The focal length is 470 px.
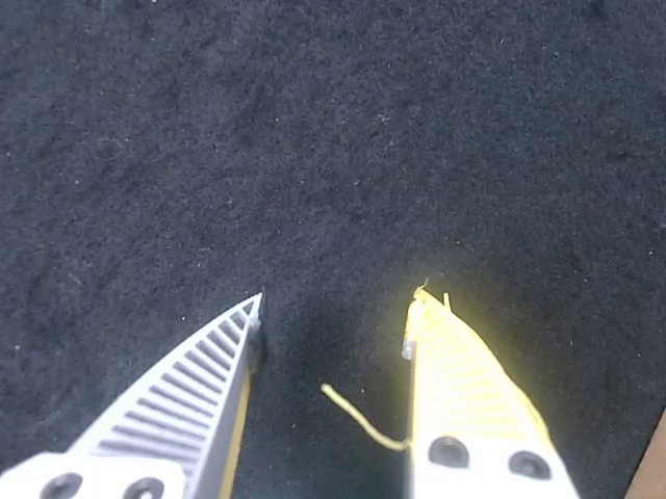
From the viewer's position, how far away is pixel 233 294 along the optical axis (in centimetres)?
15.2

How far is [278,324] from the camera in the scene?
0.151 metres

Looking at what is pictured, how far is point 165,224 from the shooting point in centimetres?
15.4

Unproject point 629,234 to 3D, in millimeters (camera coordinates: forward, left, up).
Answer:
(172, -111, 3)

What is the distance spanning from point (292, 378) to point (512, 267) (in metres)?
0.084

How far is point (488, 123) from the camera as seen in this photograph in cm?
17.4

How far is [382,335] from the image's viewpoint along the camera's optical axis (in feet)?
0.505

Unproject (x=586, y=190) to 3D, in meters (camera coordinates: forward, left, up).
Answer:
(0.173, -0.096, 0.019)

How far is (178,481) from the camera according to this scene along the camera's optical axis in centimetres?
6.6

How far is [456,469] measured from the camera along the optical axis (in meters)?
0.075

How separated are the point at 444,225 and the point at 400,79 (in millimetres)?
56

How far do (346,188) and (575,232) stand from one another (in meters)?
0.084

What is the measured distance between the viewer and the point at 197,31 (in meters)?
0.168

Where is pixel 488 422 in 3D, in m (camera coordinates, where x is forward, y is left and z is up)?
(0.085, -0.030, -0.032)

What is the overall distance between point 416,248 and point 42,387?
4.87 inches

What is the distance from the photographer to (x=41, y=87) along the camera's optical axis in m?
0.159

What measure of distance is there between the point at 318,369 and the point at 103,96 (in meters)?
0.116

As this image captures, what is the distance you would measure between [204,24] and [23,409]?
0.452 feet
